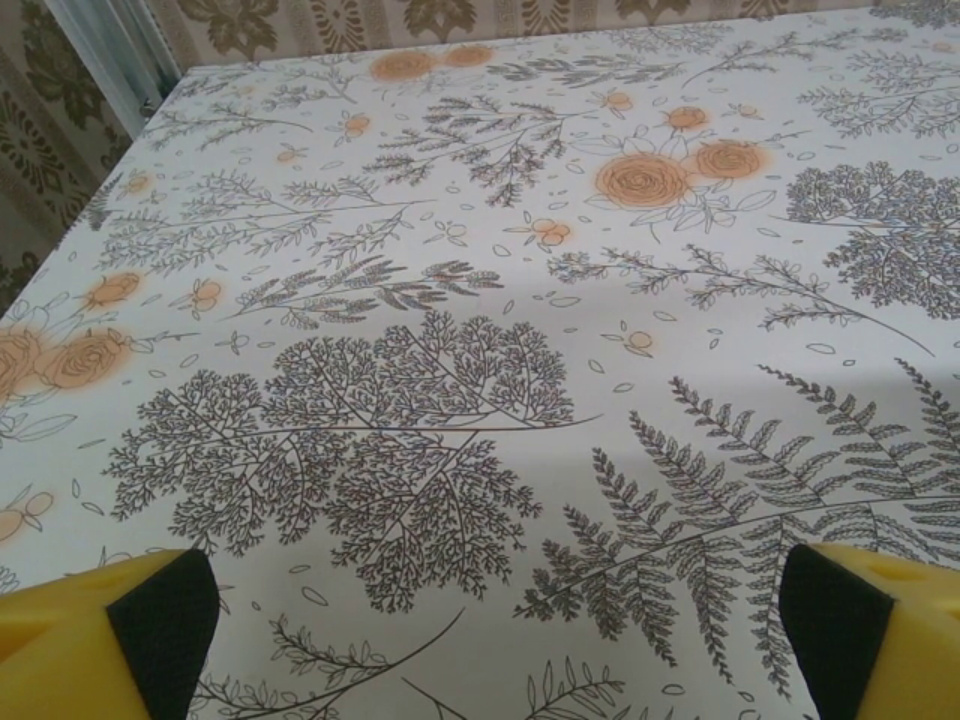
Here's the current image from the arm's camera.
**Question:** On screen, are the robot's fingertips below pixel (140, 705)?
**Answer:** no

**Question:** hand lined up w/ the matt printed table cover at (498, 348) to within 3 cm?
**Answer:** yes

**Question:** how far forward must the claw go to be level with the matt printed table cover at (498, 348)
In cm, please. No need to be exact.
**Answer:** 12

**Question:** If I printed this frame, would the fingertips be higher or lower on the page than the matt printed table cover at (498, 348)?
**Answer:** lower

